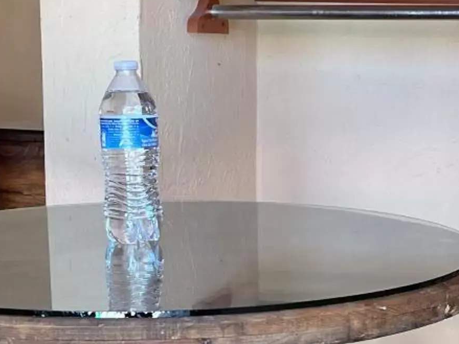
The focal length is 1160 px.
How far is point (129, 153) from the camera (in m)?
1.49
